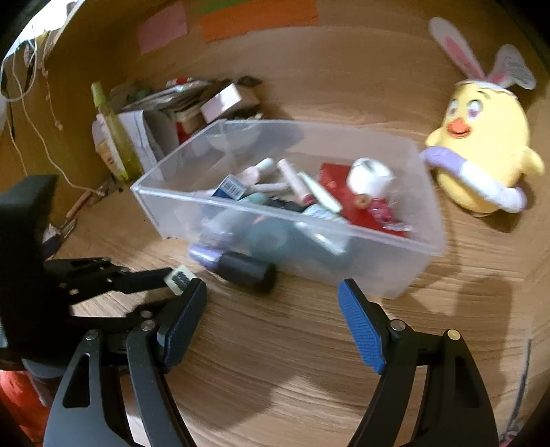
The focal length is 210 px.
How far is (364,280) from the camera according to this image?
0.143 m

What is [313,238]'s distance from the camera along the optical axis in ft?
0.422

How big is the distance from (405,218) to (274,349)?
162 millimetres

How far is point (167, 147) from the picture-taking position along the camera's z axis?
0.991ft

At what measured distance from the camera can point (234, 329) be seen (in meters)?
0.151

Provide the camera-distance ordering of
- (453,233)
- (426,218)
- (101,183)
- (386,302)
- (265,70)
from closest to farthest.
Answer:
(426,218), (386,302), (453,233), (265,70), (101,183)

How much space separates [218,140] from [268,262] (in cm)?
20.2

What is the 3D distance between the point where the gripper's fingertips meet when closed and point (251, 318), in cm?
4.7

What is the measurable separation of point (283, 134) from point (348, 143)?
0.080 m

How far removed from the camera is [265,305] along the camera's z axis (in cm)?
16.3

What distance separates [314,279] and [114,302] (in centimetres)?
20.9

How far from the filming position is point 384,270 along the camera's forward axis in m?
0.125

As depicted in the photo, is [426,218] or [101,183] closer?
[426,218]

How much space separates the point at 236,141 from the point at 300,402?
11.99 inches

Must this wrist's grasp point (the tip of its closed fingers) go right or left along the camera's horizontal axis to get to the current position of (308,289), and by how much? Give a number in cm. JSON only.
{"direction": "right", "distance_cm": 3.0}

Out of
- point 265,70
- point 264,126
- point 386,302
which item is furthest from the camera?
point 265,70

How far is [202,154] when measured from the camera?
0.833 ft

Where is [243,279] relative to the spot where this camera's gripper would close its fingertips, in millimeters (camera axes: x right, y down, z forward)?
(-22, 3, 31)

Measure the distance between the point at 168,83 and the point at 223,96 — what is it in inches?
7.33

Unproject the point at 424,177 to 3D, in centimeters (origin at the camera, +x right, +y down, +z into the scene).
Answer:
(12.4, -4.1, 13.6)

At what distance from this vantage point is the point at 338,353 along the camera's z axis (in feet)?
0.420

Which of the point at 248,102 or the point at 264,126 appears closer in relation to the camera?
the point at 264,126

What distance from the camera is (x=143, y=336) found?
0.062 m

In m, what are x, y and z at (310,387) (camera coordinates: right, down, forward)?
(0.027, 0.108, 0.114)

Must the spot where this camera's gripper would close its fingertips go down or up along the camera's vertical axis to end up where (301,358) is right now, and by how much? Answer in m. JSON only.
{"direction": "down", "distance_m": 0.055}

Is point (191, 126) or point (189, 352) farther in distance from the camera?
point (191, 126)

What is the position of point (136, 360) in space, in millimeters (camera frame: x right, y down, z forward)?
(-45, 44, 50)
